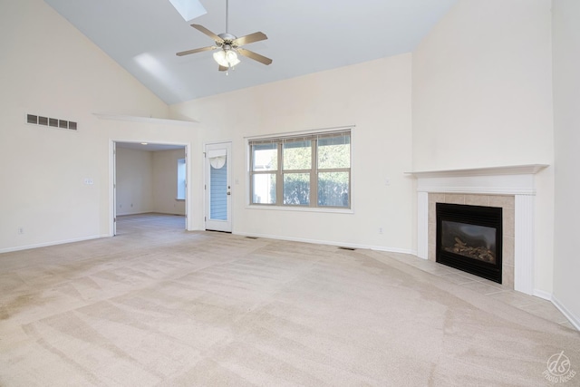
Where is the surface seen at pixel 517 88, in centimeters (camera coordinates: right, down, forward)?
(254, -117, 293)

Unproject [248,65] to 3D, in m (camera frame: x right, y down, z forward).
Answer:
(-0.85, -2.62, 5.39)

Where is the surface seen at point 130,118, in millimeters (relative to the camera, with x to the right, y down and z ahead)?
(-3705, -1752, 6125)

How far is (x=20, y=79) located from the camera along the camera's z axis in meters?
4.76

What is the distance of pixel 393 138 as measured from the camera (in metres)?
4.60

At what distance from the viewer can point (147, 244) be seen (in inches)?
206

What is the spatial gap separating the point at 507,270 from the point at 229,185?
533cm

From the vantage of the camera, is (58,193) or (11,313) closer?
(11,313)

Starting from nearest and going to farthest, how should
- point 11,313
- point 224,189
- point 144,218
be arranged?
point 11,313 → point 224,189 → point 144,218

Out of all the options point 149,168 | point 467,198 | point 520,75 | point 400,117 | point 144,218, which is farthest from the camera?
point 149,168

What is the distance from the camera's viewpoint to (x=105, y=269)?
3.63 metres

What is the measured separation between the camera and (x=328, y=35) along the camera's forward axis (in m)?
4.42

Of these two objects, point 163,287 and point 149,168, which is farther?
point 149,168

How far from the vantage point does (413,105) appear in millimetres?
4406

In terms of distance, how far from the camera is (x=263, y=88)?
19.2ft

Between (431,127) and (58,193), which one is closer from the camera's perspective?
(431,127)

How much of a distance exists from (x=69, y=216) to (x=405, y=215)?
6622mm

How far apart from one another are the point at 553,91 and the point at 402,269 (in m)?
2.58

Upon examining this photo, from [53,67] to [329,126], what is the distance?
18.2 feet

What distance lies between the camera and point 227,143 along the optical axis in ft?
21.0

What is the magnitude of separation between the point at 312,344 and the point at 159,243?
4394 mm

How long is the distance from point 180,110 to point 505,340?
7712mm

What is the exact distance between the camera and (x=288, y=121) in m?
5.57
